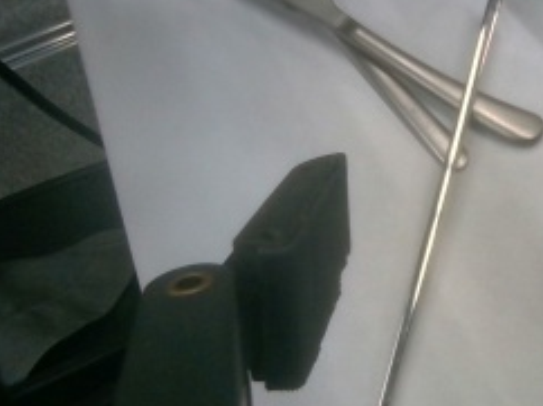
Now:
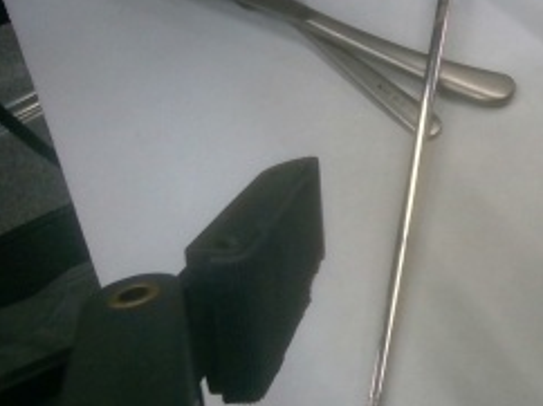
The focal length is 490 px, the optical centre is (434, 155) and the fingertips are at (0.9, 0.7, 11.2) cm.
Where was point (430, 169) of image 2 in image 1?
[454, 200]
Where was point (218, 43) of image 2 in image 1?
[261, 43]
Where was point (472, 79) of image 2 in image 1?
[503, 115]
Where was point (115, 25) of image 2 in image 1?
[164, 11]
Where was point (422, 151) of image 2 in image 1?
[450, 181]
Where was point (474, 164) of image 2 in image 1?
[496, 202]
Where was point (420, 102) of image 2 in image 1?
[452, 130]
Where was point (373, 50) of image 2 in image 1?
[410, 71]
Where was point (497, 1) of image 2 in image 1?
[537, 32]
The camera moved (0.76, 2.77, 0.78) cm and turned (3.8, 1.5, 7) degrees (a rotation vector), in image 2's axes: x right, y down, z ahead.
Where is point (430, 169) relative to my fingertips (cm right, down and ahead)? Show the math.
In image 1: (454, 200)
Lens distortion: small
Corrected for the turn = (454, 200) rotated by (-3.8, -1.5, -7) degrees = (449, 231)
Parallax in y = 231 - 169 = 62 px
Pixels from centre = 231 - 155 = 76 px
Depth = (focal length * move down - pixels from centre * move ahead) / parallax = (490 * 2.77 - 76 * 0.78) / 62 = (1357.3 - 59.28) / 62 = 1298.02 / 62 = 20.9 cm
Right of the camera = (x - centre x) * depth / focal length = (430 - 434) * 20.9 / 490 = -0.2 cm
Down from the camera = (y - centre y) * depth / focal length = (169 - 155) * 20.9 / 490 = 0.6 cm
Offset = (right, down, depth) - fingertips = (-0.2, 0.6, 20.9) - (0.9, 0.7, 11.2) = (-1.1, -0.1, 9.7) cm
Between the fingers? no
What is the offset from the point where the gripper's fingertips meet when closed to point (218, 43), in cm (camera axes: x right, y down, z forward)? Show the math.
In image 1: (261, 43)
Lens distortion: small
Corrected for the turn = (261, 43) rotated by (-3.8, -1.5, -7) degrees = (238, 98)
Parallax in y = 98 - 43 = 55 px
Pixels from centre = 98 - 155 = -57 px
Depth = (focal length * move down - pixels from centre * move ahead) / parallax = (490 * 2.77 - (-57) * 0.78) / 55 = (1357.3 - (-44.46)) / 55 = 1401.76 / 55 = 25.5 cm
Right of the camera = (x - centre x) * depth / focal length = (218 - 434) * 25.5 / 490 = -11.2 cm
Down from the camera = (y - centre y) * depth / focal length = (43 - 155) * 25.5 / 490 = -5.8 cm
Offset = (right, down, depth) - fingertips = (-11.2, -5.8, 25.5) - (0.9, 0.7, 11.2) = (-12.1, -6.5, 14.3) cm
Between the fingers? no
